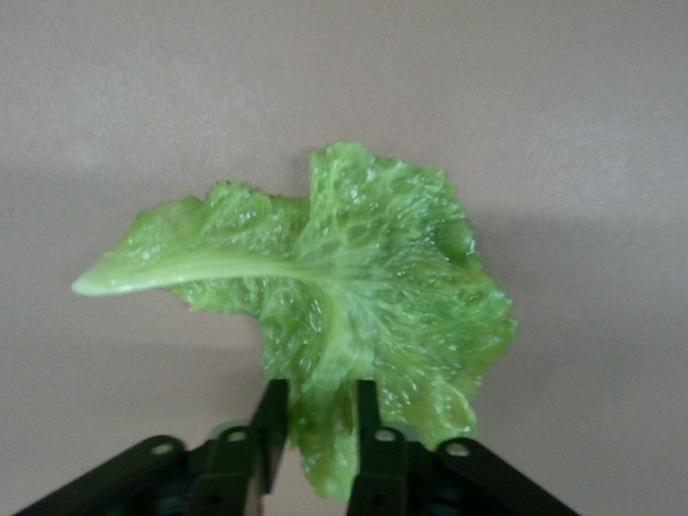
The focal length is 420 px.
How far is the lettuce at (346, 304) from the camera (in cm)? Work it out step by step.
Real size ≈ 13.4 cm
Edge pixels: (210, 190), (471, 408)
Size in pixels = sqrt((471 - 210)^2 + (408 - 190)^2) = 340 px
Depth = focal length * real size / size in pixels = 420 * 13.4 / 340 = 16.6 cm
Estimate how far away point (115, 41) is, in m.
0.160
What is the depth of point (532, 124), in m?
0.171
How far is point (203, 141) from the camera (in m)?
0.167
